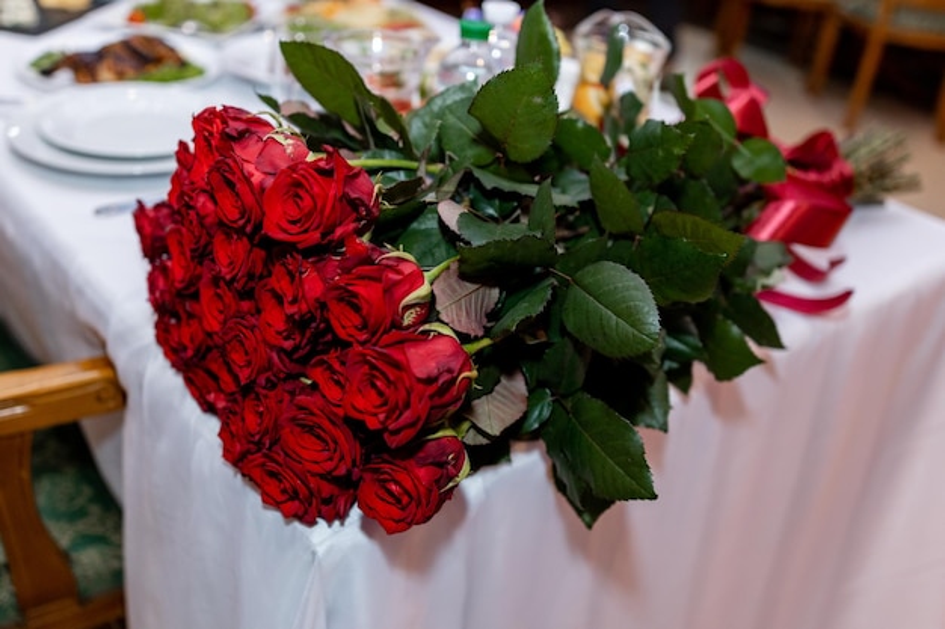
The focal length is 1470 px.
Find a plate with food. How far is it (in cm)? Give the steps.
Pixel: (120, 61)
Opposite edges: (20, 65), (216, 58)
Size in the image = √((216 - 20)² + (65 - 58)²) = 196 px
Actual size ≈ 26.8 cm
Depth = focal length · actual size / size in the image = 1470 · 26.8 / 196 = 201.0 cm
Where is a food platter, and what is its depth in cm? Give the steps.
Pixel: (107, 41)
Opposite edges: (17, 61), (218, 58)
Size in the image = √((218 - 17)² + (61 - 58)²) = 201 px
Actual size ≈ 27.8 cm
Depth = focal length · actual size / size in the image = 1470 · 27.8 / 201 = 203.3 cm
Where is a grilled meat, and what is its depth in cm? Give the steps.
Pixel: (120, 61)
Opposite edges: (43, 71), (177, 52)
Size in the image = √((177 - 43)² + (71 - 52)²) = 135 px
Actual size ≈ 18.6 cm
Depth = focal length · actual size / size in the image = 1470 · 18.6 / 135 = 202.5 cm
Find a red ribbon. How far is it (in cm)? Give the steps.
Pixel: (800, 189)
Opposite edges: (734, 59), (843, 303)
Size in the image = √((843 - 734)² + (303 - 59)²) = 267 px
Actual size ≈ 30.4 cm
Depth = focal length · actual size / size in the image = 1470 · 30.4 / 267 = 167.4 cm
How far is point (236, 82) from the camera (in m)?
2.030
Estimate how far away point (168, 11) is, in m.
2.265
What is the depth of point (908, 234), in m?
1.803
